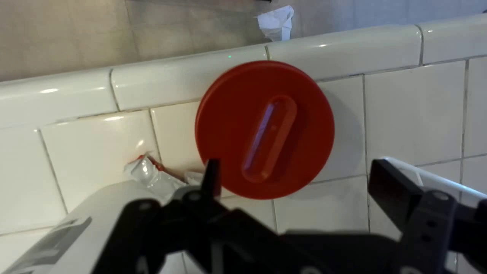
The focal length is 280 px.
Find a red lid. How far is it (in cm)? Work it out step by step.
Position in the image: (264, 129)
Endpoints: (221, 75), (308, 182)
Size in the image = sqrt((308 - 221)^2 + (182 - 75)^2) = 138 px
Physical size ≈ 11.6 cm
Distance from the camera = focal length * physical size / size in the image = 280 * 11.6 / 138 = 23.5 cm
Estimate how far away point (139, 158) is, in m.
0.29
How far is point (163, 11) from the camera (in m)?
1.10
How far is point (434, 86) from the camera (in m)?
0.29
